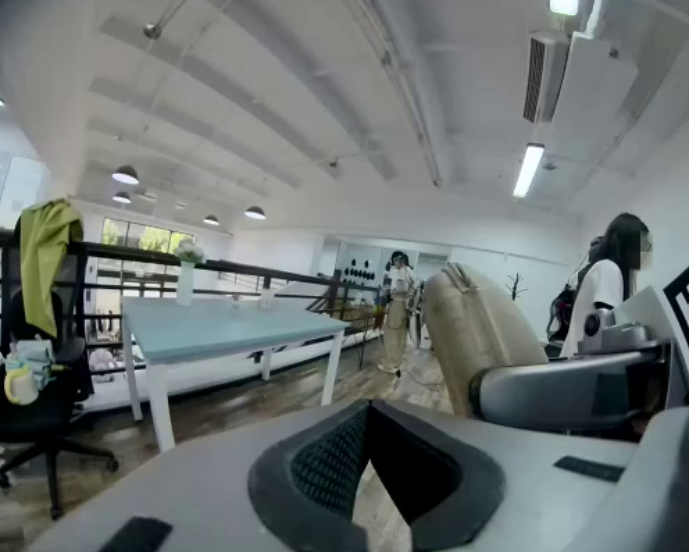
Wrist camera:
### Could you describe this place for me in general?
This is a bright indoor space with white walls, a white ceiling and a wood-look floor, and a dark railing runs along one side. There is a table and a wheeled chair with clothing draped over it at the left, while a person with long dark hair is at the right and another figure stands further back. Part of a grey gripper fills the bottom of the view.

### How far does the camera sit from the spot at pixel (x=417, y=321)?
It's 239 cm away.

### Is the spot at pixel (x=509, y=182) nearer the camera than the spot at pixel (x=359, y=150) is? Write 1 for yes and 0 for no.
1

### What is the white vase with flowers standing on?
The white vase with flowers is standing on the light blue table.

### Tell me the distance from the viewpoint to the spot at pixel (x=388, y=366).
Roughly 242 cm.

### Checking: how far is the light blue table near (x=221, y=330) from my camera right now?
The depth is 79 cm.

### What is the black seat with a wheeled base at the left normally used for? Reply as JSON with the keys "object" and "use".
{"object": "office chair", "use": "sitting on, usually while working at a desk or table"}

